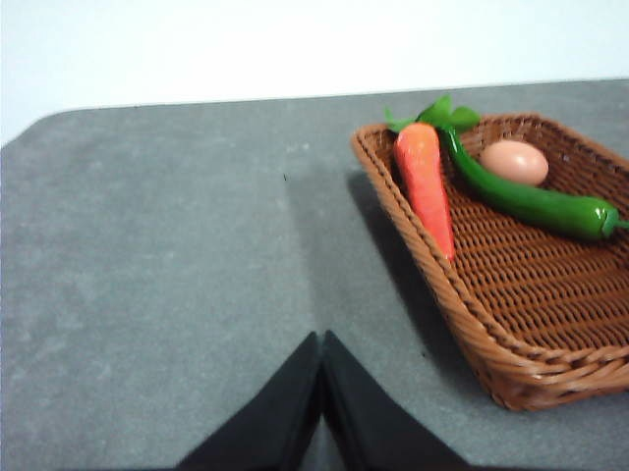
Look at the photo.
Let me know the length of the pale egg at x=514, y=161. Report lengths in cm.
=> 5.8 centimetres
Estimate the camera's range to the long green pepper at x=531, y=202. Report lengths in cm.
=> 35.5 centimetres
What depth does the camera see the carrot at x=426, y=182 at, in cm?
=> 35.9 centimetres
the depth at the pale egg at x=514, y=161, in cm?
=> 39.5 centimetres
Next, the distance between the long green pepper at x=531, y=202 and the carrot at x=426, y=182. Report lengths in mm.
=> 84 millimetres
